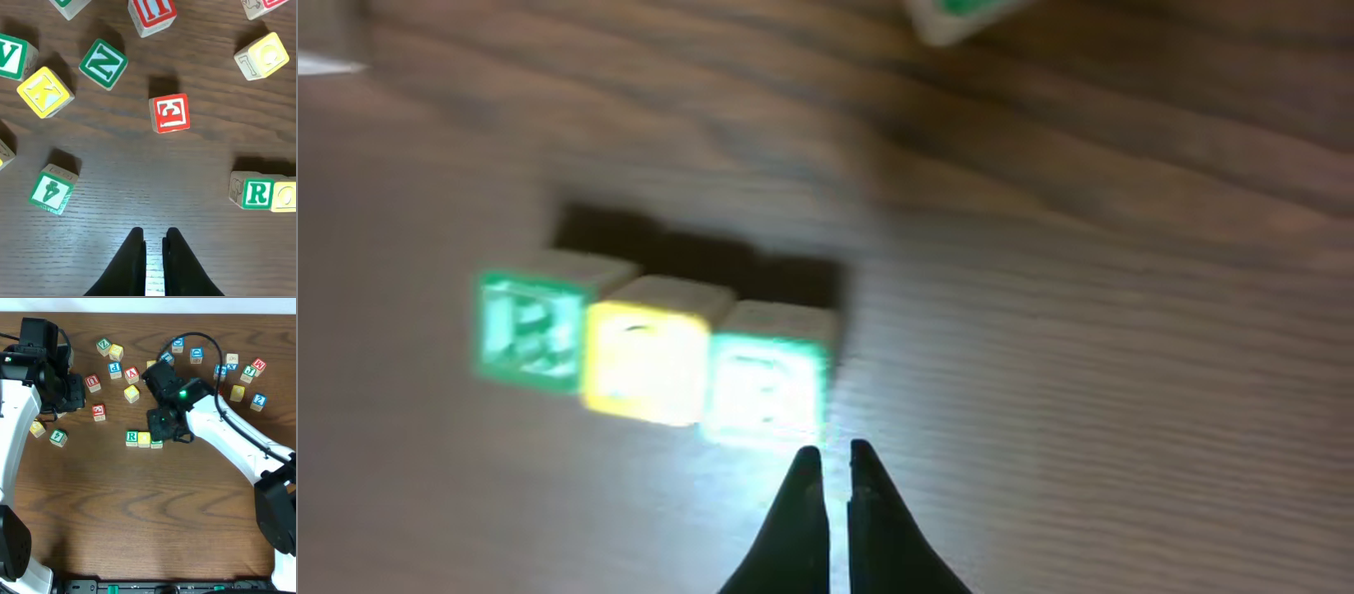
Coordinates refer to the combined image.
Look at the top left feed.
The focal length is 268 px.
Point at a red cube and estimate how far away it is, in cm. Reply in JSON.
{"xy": [169, 113], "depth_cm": 22.7}
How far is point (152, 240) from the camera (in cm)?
27.3
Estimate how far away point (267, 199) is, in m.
0.251
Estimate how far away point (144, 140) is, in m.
0.257
